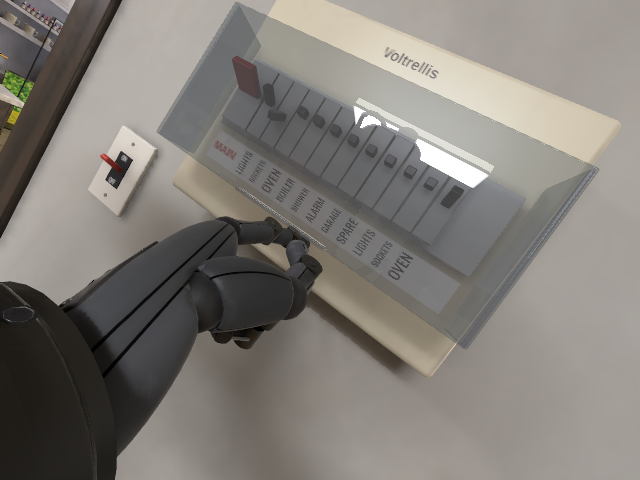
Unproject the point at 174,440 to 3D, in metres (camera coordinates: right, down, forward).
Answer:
(-0.199, 0.275, 0.340)

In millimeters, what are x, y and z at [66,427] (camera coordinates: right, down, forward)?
(-36, 27, 35)

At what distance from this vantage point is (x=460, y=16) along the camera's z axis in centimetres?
27.7

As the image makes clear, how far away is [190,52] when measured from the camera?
0.368 m

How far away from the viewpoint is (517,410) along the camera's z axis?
0.804 feet

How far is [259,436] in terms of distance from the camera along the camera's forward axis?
0.310 metres

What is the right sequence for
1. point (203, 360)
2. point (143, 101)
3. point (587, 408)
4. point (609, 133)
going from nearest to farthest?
point (609, 133) → point (587, 408) → point (203, 360) → point (143, 101)

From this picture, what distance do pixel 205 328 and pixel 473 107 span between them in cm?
24.3

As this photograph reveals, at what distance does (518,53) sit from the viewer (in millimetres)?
261

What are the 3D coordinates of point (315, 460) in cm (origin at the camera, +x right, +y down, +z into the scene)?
(-0.5, 25.9, 29.2)

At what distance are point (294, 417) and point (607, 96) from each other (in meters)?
0.473

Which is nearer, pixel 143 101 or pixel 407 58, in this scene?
pixel 407 58

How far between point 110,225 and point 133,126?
15.9 cm

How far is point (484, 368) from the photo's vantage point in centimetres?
25.4

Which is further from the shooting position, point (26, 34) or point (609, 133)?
point (26, 34)

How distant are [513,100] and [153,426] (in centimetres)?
55.8

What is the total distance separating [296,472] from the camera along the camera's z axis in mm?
296

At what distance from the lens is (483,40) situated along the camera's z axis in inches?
10.63

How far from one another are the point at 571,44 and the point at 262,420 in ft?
1.757

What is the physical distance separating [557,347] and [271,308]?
300mm

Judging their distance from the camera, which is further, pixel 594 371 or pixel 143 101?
pixel 143 101

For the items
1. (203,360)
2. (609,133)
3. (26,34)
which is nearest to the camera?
(609,133)

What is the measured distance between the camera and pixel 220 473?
321 mm
